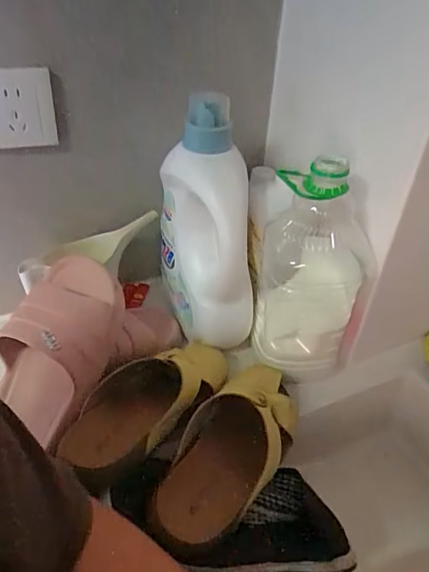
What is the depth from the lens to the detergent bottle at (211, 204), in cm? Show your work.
Opposite edges: (200, 92), (211, 346)
Physical size across the line of sight ≈ 32.8 cm
Apparent size = √((211 - 200)² + (346 - 92)²) = 254 px
Focal length ≈ 450 px
Depth = focal length · physical size / apparent size = 450 · 32.8 / 254 = 58.1 cm
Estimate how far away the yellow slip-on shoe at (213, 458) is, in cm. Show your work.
Opposite edges: (276, 369), (174, 550)
Physical size across the line of sight ≈ 21.9 cm
Apparent size = √((276 - 174)² + (550 - 369)²) = 208 px
Depth = focal length · physical size / apparent size = 450 · 21.9 / 208 = 47.4 cm
